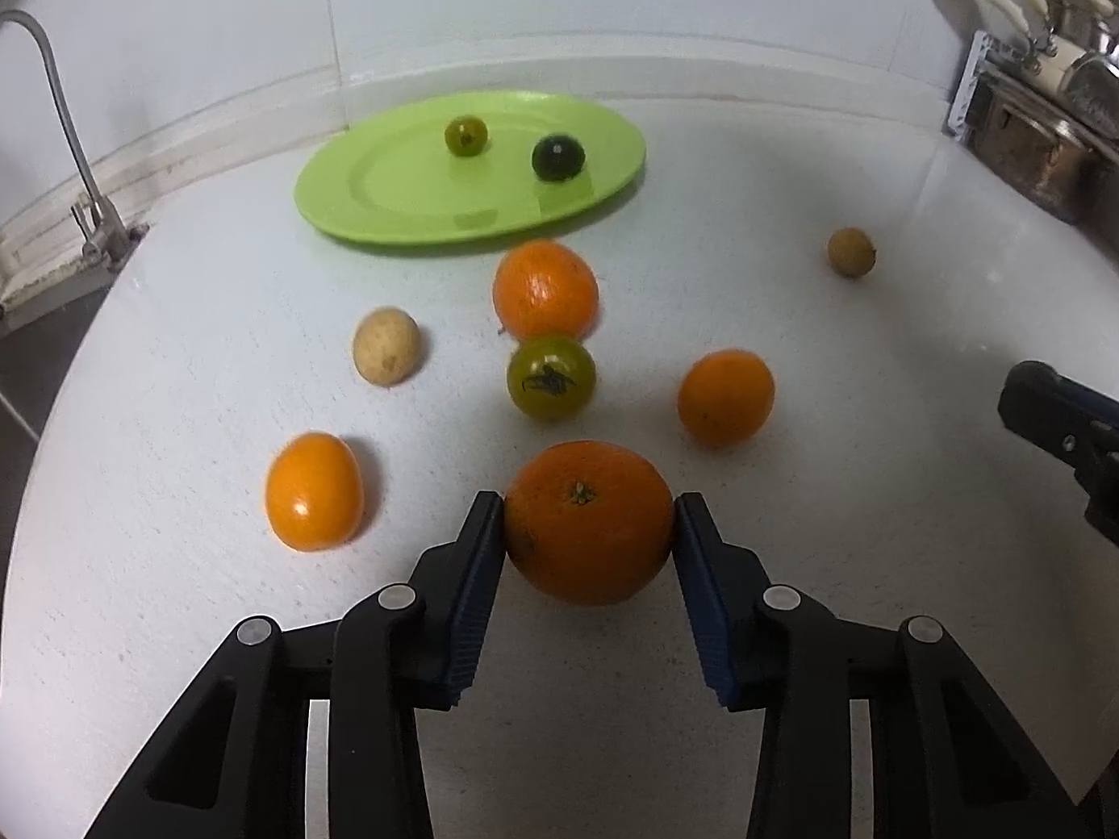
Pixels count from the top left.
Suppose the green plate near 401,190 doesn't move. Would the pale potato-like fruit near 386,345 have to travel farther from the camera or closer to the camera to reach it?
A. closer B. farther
B

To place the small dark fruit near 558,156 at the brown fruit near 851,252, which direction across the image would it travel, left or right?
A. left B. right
B

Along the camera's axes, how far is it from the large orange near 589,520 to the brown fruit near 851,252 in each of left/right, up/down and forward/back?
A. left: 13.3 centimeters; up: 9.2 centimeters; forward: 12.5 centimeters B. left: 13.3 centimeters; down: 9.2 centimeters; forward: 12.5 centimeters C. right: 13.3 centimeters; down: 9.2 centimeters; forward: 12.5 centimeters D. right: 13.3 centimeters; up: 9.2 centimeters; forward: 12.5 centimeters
D

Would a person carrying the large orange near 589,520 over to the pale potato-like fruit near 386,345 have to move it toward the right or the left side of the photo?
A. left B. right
A

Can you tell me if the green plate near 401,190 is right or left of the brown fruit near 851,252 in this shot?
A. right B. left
B

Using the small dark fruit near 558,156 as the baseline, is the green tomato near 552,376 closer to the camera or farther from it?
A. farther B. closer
B

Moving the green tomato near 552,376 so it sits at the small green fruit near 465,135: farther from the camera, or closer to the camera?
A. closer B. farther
B

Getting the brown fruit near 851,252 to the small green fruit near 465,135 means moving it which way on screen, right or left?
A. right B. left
B

